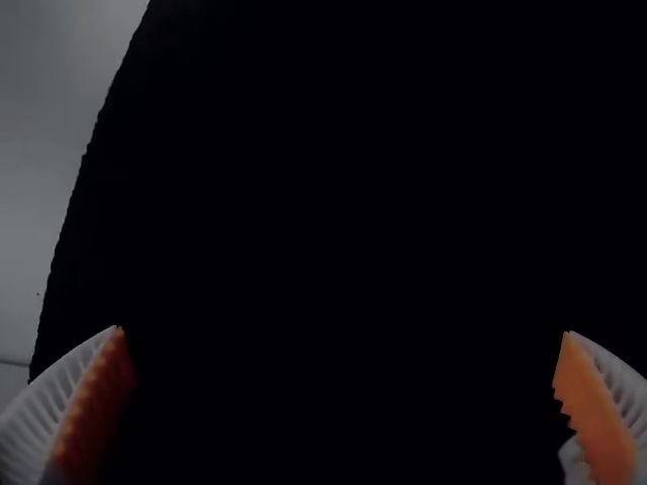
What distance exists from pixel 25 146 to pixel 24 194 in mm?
45

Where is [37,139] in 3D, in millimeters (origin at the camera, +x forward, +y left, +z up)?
(310, 208, 75)

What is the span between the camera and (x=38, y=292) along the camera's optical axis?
0.252m

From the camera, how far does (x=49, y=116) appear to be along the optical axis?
12.64 inches

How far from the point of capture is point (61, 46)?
0.367 metres

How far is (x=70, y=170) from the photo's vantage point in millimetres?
295

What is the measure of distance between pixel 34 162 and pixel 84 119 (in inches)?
1.74

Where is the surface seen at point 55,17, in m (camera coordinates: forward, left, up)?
(0.398, 0.271, 0.217)

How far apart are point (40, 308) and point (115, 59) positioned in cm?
19.9

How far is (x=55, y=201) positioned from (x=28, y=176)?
37 mm

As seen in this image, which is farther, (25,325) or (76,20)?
(76,20)

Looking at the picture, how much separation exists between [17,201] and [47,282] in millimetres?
73

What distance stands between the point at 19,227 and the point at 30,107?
0.369 feet

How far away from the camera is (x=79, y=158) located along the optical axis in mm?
300

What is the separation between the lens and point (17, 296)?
250 millimetres

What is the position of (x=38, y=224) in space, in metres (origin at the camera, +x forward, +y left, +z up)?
(0.275, 0.179, 0.016)

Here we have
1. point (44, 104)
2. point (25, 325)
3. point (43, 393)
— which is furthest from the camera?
point (44, 104)

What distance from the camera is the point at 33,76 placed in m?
0.349

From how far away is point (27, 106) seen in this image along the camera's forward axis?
0.329 meters

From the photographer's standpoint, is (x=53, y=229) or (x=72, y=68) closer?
(x=53, y=229)

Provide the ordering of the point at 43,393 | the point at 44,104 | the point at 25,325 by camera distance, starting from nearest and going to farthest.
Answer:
1. the point at 43,393
2. the point at 25,325
3. the point at 44,104

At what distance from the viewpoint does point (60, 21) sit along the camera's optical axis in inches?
15.43

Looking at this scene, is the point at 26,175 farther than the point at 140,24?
No
